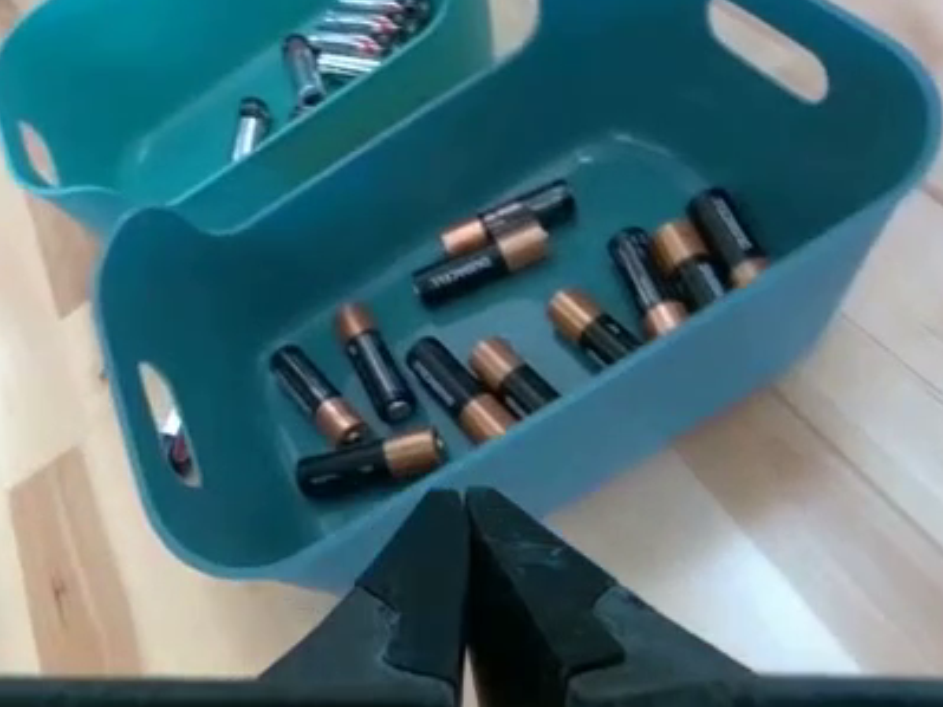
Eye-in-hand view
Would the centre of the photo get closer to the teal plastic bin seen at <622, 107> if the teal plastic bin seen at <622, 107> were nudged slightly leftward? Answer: Yes
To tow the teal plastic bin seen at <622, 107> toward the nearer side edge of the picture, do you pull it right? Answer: Yes
